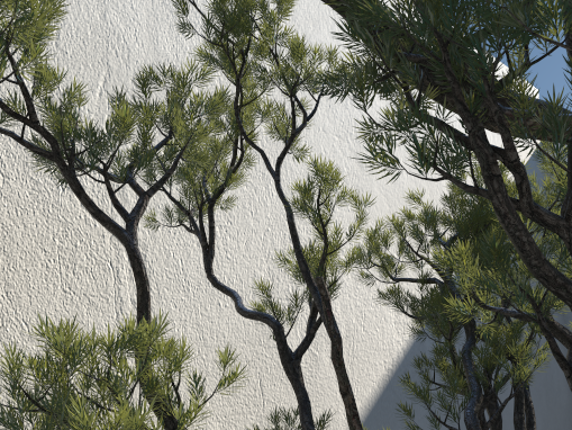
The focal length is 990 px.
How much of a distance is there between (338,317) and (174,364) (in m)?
1.84

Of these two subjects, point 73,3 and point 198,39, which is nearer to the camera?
point 73,3

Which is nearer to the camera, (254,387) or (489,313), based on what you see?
(489,313)

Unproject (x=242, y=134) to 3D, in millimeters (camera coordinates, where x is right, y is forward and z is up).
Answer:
(-87, 2103, 162)

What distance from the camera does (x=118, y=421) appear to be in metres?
1.06

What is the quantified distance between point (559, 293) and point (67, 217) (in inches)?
59.2

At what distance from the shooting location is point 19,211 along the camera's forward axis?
2.28 metres

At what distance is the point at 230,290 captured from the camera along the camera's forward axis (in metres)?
2.07

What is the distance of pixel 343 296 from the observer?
3183 millimetres

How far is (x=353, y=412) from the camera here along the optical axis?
1743 mm

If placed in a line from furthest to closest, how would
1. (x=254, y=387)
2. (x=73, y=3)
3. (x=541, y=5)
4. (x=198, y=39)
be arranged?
1. (x=198, y=39)
2. (x=254, y=387)
3. (x=73, y=3)
4. (x=541, y=5)

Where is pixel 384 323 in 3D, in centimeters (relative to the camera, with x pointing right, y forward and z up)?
(33, 334, -37)

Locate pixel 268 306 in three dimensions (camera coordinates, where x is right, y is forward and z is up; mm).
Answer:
(-37, 2040, -187)

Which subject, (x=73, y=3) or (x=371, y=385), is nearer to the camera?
(x=73, y=3)

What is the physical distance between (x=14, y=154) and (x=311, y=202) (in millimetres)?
752

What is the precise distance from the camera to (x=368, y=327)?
10.7 feet

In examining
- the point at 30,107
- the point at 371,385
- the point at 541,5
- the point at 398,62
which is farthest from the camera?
the point at 371,385

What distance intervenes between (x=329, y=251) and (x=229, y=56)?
1.49 ft

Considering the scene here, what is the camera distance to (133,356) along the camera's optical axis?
1.29 m

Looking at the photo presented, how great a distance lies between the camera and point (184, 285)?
2624 millimetres

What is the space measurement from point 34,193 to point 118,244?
0.25m

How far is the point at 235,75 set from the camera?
7.00 ft

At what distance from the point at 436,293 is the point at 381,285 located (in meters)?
1.36
